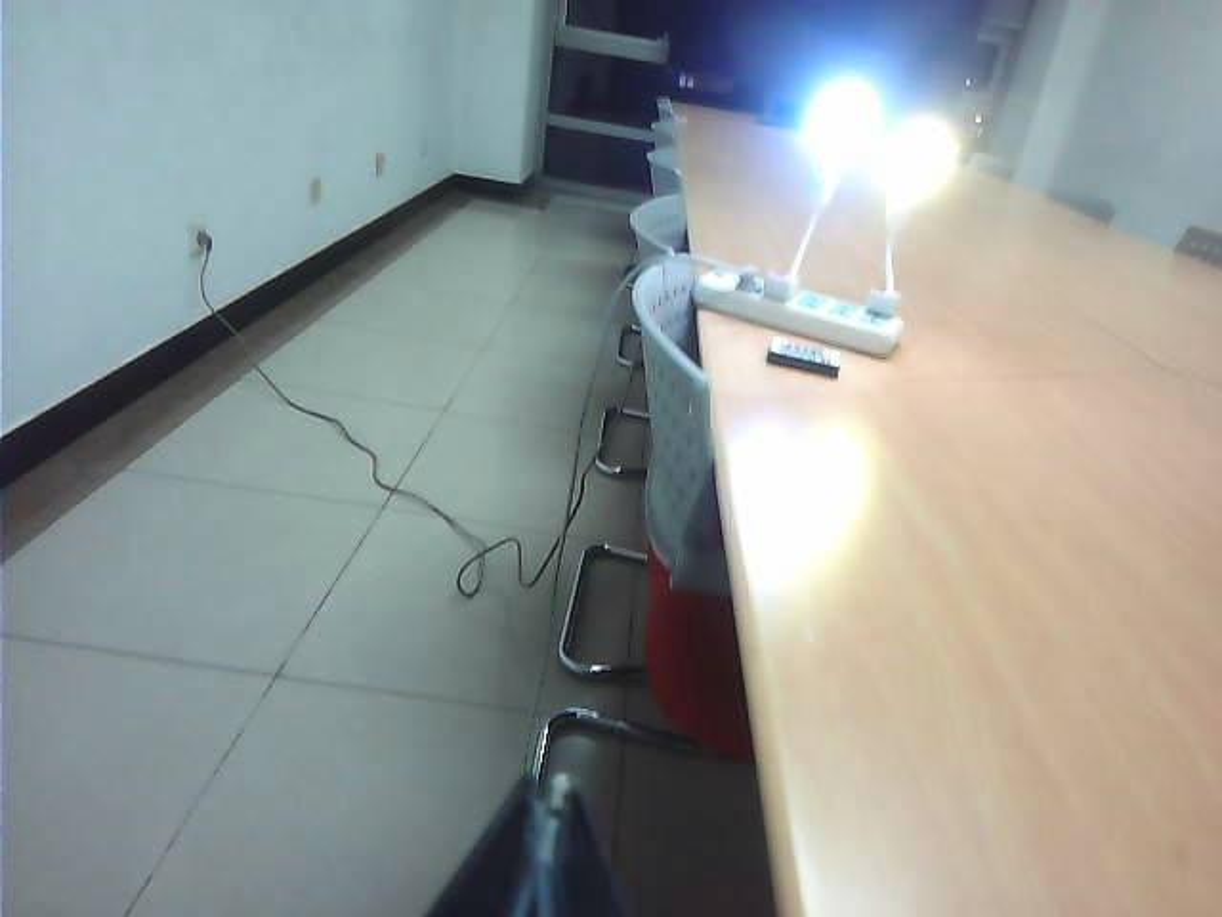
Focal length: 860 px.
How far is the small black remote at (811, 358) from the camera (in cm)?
96.9
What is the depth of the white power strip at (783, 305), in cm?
110.4
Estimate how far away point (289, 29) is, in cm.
282.4
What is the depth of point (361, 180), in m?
3.634
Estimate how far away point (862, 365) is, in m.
1.034
